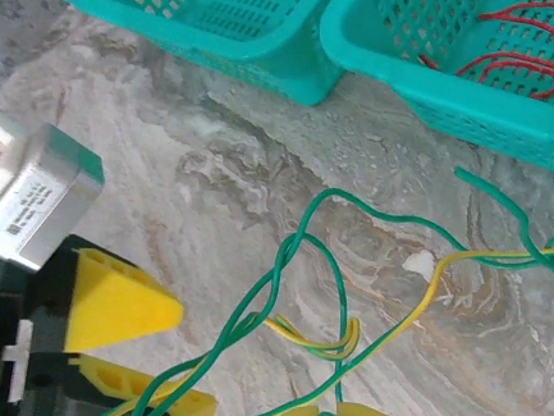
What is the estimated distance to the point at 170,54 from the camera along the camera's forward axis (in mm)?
498

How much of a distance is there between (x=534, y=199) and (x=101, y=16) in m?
0.324

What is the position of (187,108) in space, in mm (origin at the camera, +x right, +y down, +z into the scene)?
(-78, -87, 456)

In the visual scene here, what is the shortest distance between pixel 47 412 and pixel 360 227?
22.2 centimetres

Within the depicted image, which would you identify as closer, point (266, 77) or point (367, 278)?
point (367, 278)

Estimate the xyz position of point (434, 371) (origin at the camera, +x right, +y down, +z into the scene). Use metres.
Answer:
(0.090, 0.094, 0.273)

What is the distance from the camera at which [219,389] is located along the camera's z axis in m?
0.325

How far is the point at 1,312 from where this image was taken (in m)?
0.197

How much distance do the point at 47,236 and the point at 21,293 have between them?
39 mm

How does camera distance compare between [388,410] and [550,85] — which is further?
[550,85]

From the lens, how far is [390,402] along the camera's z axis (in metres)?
0.276

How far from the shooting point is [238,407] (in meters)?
0.314

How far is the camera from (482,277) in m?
0.285

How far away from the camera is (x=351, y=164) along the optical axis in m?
0.359

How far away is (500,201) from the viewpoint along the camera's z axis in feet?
0.968

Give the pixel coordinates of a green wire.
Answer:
(280, 261)

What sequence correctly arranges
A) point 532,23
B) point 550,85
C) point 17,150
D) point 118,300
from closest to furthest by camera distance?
point 17,150 → point 118,300 → point 550,85 → point 532,23

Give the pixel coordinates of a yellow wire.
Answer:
(422, 307)

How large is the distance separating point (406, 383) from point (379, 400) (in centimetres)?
1.9
